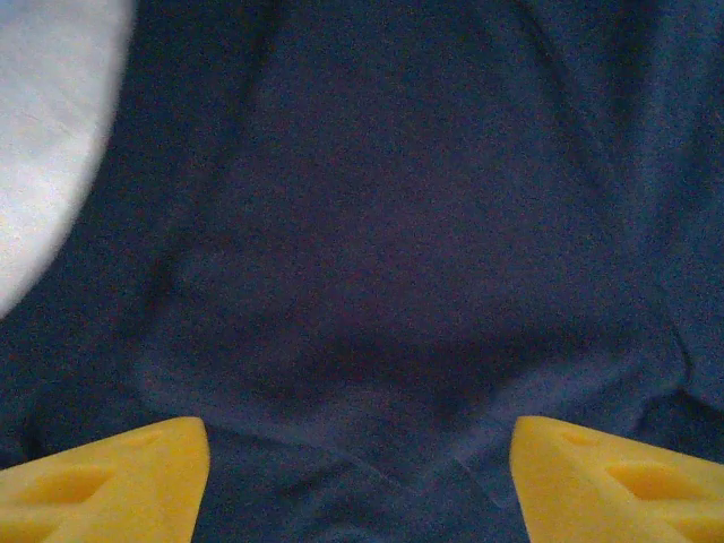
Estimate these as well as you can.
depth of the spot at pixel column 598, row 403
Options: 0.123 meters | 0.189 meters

0.189 meters

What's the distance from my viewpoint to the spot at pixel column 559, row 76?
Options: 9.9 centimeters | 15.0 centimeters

15.0 centimeters

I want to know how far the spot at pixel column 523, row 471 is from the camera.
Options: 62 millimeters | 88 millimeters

88 millimeters

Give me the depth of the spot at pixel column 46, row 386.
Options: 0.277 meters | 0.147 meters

0.147 meters

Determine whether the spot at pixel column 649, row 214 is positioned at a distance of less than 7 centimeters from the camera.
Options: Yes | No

No

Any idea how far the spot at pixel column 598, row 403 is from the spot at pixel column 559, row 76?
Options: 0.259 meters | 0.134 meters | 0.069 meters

0.134 meters

